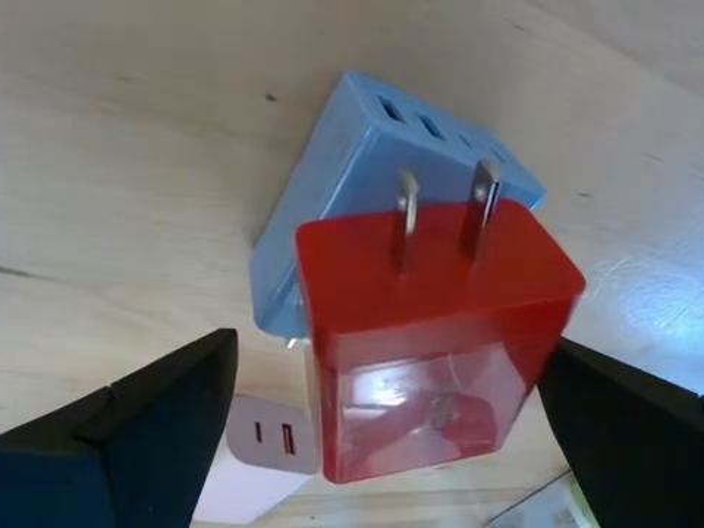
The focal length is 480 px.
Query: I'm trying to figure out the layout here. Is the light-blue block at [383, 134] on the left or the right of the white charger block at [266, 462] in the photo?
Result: right
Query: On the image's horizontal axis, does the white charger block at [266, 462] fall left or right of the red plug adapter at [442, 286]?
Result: left
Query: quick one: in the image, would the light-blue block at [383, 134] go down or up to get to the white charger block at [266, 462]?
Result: down
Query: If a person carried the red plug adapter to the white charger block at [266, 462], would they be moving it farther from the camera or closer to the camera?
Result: farther
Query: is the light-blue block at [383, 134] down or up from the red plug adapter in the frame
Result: up
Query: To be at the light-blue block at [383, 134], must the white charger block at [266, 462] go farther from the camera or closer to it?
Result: closer
